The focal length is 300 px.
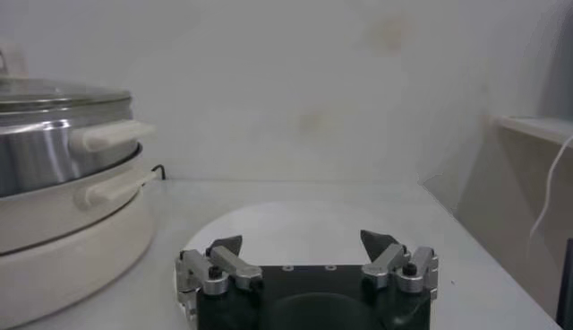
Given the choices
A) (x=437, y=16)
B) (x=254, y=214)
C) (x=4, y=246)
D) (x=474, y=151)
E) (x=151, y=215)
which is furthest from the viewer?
(x=474, y=151)

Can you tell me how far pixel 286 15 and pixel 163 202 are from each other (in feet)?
1.479

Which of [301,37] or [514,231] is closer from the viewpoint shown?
[301,37]

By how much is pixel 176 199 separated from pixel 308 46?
417 mm

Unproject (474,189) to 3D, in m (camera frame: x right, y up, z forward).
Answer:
(0.433, -0.044, 0.684)

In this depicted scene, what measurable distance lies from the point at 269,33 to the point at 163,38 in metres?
0.222

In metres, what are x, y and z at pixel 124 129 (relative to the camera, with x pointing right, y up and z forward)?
(-0.187, 0.047, 0.335)

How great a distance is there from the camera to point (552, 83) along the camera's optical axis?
59.8cm

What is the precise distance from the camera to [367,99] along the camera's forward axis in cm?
63.0

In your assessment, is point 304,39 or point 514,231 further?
point 514,231

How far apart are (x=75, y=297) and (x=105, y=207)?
0.105 m

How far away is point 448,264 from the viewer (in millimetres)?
404

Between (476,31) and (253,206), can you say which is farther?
(476,31)

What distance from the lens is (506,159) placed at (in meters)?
0.655

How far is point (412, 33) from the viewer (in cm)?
58.1

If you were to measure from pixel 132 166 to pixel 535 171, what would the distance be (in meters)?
0.812

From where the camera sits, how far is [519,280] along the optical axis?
0.746 metres

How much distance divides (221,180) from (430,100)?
501 millimetres

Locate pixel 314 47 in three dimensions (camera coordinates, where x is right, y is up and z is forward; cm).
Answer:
(5.3, 25.0, 60.0)

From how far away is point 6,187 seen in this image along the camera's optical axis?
0.884ft

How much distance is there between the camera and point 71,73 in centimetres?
64.9

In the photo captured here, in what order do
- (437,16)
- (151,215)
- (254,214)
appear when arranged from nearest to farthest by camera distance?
(151,215)
(254,214)
(437,16)

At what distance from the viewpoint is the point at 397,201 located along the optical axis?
0.599 meters
